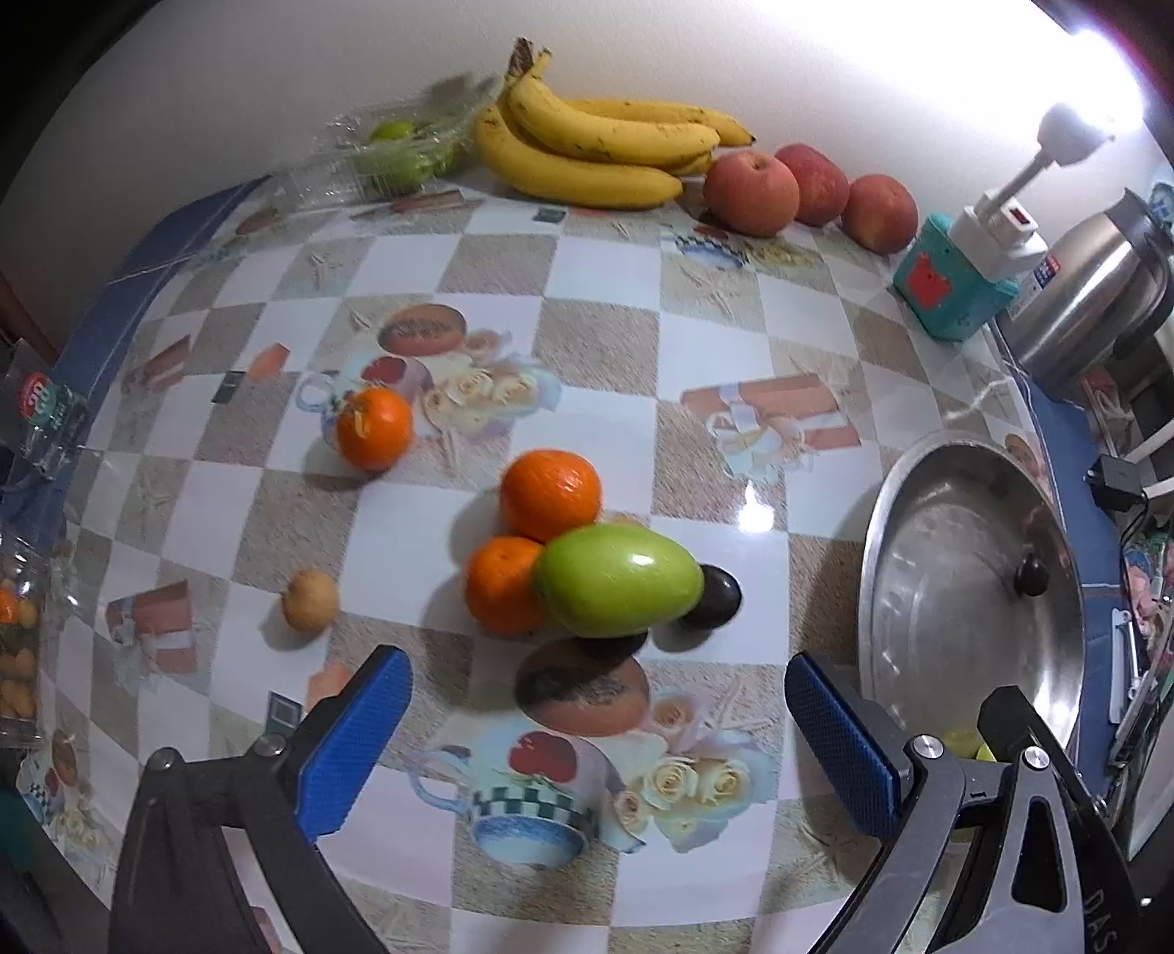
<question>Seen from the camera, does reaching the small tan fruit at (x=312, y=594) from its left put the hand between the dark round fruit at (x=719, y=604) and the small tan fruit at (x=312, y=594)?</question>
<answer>no</answer>
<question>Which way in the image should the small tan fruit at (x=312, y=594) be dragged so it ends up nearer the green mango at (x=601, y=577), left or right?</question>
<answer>right</answer>
